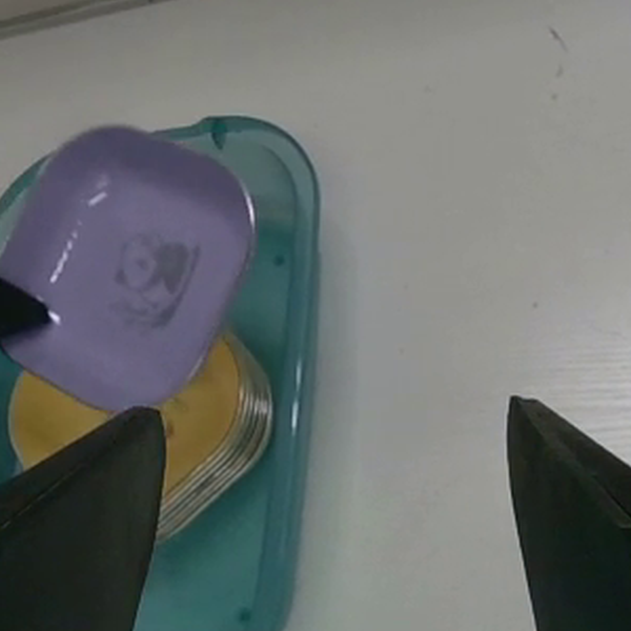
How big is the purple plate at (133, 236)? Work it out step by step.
Real size ~ 14.4 cm
Edge pixels: (65, 388), (177, 148)
Apparent size = sqrt((177 - 65)**2 + (388 - 148)**2) = 265 px
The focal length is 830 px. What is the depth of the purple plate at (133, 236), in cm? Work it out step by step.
Depth = focal length * real size / apparent size = 830 * 14.4 / 265 = 45.1 cm
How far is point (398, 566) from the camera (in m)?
0.469
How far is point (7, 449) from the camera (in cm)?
55.1
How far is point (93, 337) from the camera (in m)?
0.462
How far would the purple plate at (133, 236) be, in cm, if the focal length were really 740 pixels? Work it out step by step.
Depth = focal length * real size / apparent size = 740 * 14.4 / 265 = 40.2 cm
